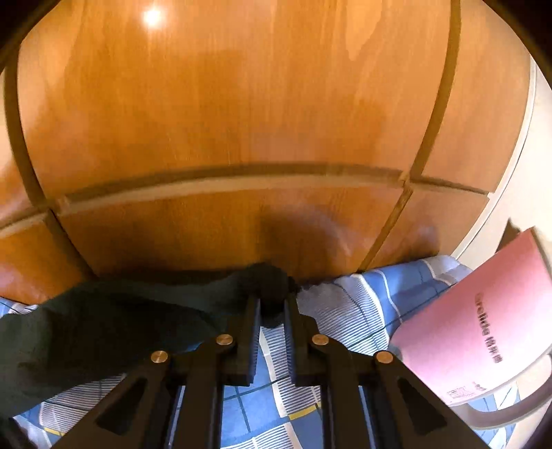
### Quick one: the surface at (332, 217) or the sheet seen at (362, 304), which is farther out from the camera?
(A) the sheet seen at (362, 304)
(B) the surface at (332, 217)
(A) the sheet seen at (362, 304)

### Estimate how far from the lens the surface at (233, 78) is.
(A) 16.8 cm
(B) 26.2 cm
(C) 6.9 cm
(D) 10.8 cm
(D) 10.8 cm

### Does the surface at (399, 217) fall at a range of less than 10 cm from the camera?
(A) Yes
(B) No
(B) No

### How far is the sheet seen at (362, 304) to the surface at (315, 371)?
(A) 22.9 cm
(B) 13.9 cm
(A) 22.9 cm

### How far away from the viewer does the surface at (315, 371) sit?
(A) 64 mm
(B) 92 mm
(A) 64 mm

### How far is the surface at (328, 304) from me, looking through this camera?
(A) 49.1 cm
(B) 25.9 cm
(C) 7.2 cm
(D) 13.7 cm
(B) 25.9 cm

